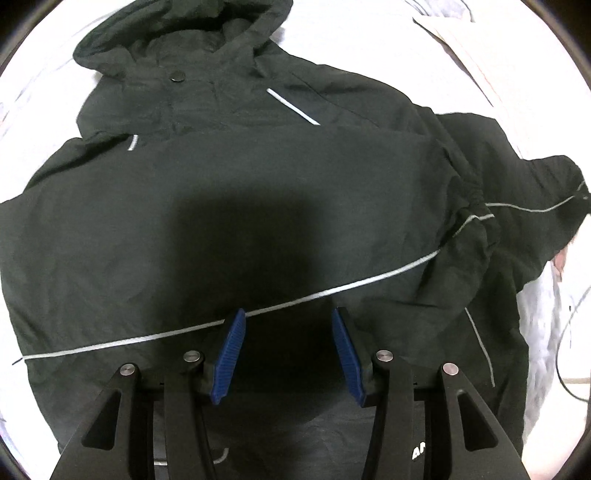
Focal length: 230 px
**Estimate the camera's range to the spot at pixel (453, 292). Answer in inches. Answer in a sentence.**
Seen from the camera, the spot at pixel (453, 292) lies at a depth of 5.4 inches.

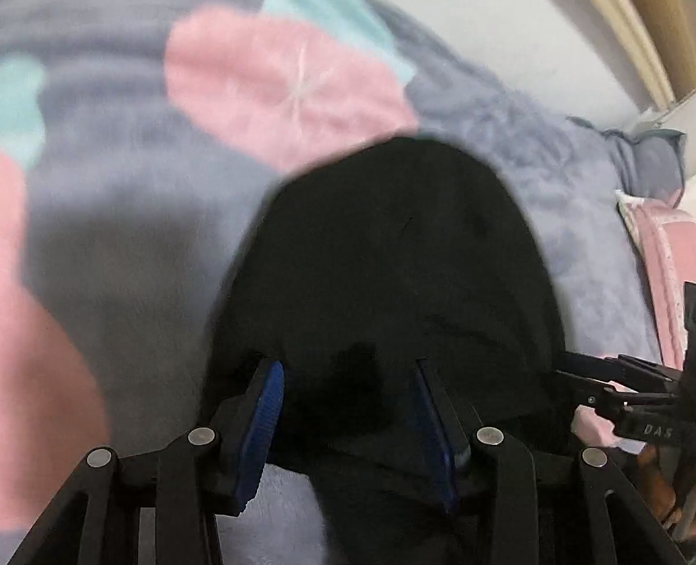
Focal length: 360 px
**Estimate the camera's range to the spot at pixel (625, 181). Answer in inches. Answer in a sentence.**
Seen from the camera, the spot at pixel (625, 181) lies at a depth of 23.0 inches.

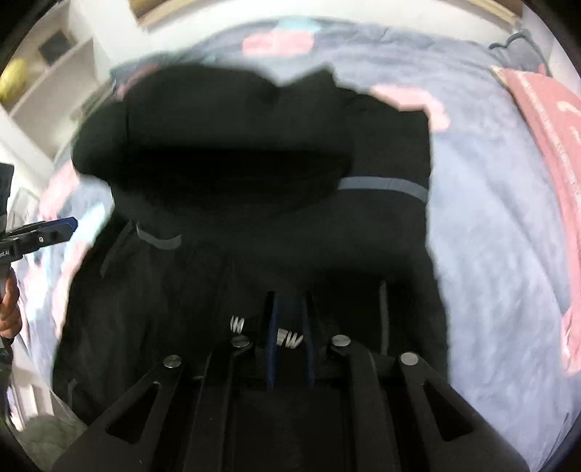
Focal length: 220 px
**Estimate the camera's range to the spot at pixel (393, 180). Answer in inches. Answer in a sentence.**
Seen from the camera, the spot at pixel (393, 180) lies at a depth of 8.6 inches.

